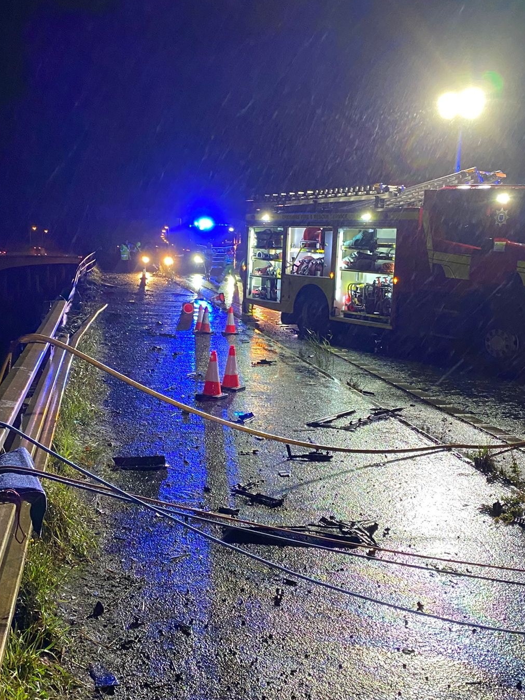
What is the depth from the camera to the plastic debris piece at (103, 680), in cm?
334.2
